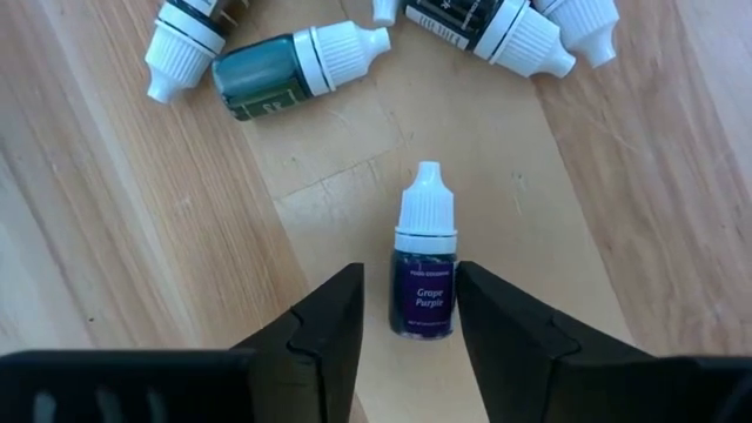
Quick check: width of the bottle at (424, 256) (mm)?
About 16 mm.
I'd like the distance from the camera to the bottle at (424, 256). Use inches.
About 4.0 in.
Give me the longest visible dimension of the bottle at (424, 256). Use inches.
About 1.9 in.
